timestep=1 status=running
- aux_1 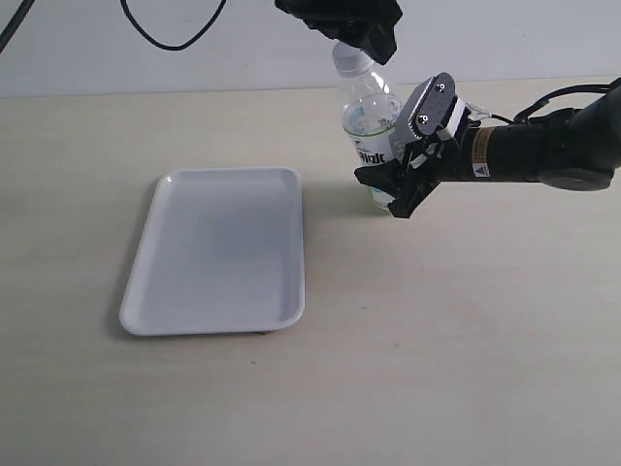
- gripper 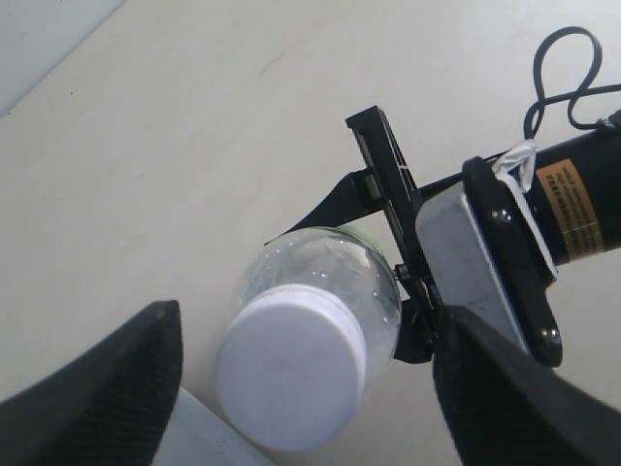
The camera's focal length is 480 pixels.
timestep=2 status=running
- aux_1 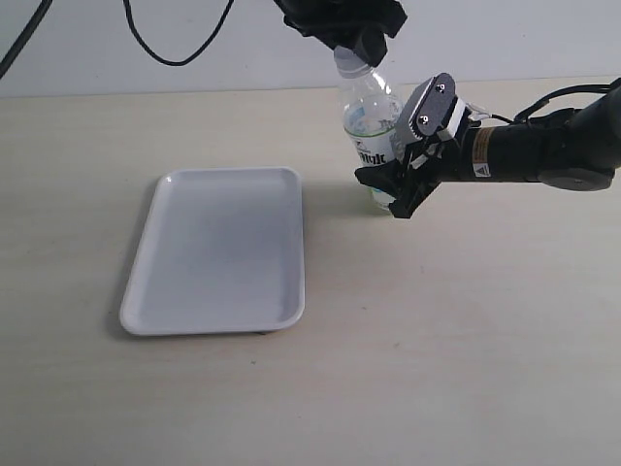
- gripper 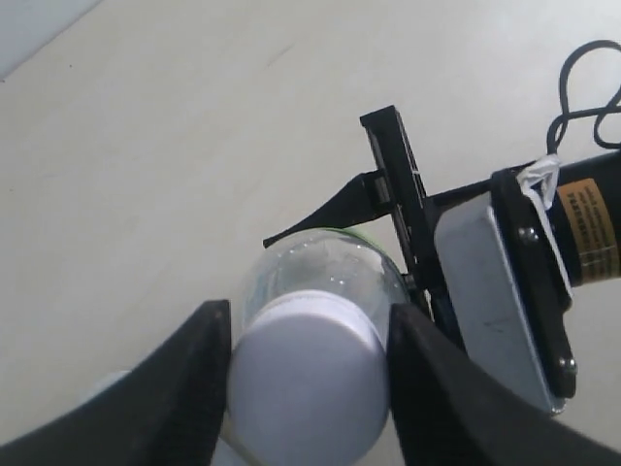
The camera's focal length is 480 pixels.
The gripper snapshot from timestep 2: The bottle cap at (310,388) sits 3.3 inches from the camera.
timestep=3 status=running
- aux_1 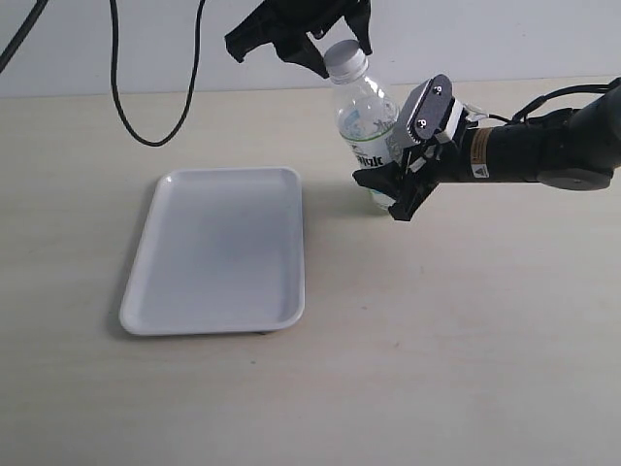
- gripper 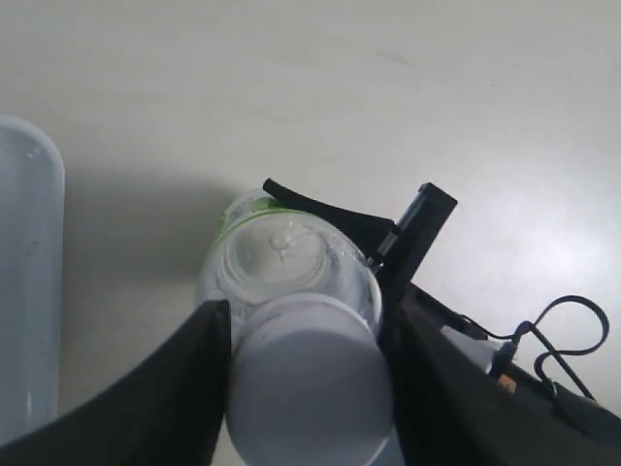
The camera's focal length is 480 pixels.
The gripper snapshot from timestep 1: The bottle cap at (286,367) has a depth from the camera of 4.7 inches.
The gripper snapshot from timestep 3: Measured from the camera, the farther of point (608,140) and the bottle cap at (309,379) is point (608,140).
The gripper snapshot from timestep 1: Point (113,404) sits 3.2 inches from the camera.
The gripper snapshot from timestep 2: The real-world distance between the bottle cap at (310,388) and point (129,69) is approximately 14.0 inches.
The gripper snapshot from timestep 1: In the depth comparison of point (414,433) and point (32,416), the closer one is point (32,416).
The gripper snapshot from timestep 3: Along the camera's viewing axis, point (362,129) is 14.5 inches out.
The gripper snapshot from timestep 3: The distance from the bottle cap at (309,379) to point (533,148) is 17.1 inches.
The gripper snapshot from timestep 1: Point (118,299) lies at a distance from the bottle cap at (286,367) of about 10.2 inches.
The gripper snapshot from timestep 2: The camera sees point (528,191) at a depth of 7.2 inches.
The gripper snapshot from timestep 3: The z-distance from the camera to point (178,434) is 2.5 inches.
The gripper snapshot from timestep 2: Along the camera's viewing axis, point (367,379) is 3.2 inches out.
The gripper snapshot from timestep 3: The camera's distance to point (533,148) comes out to 18.1 inches.
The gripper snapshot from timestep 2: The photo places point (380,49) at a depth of 15.4 inches.
